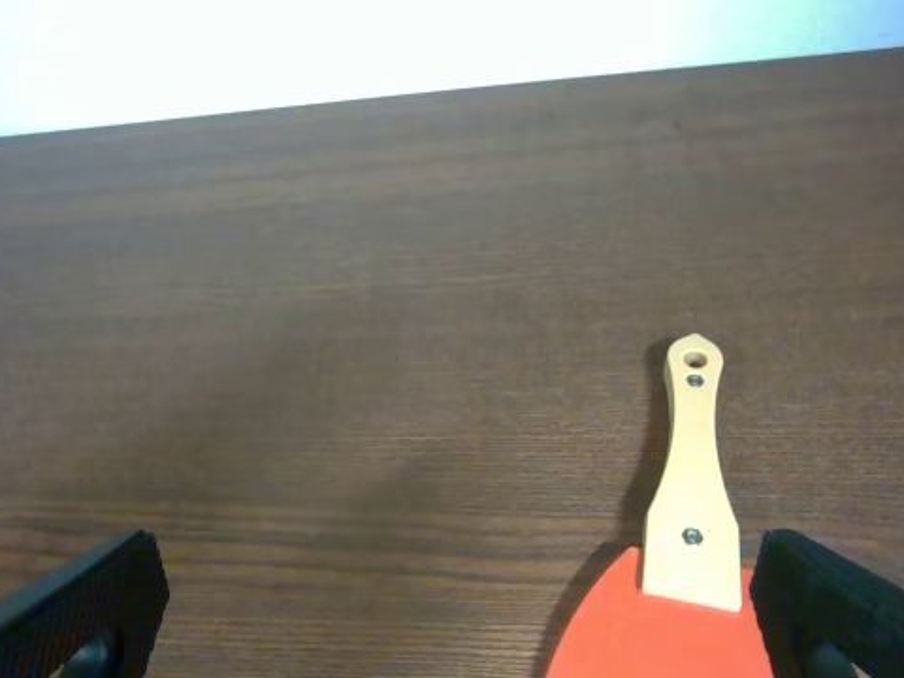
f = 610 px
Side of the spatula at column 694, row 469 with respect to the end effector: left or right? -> Right.
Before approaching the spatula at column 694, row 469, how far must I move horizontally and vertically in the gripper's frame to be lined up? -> 100 mm to the right; 83 mm down.
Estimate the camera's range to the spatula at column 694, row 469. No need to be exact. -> 252 mm.
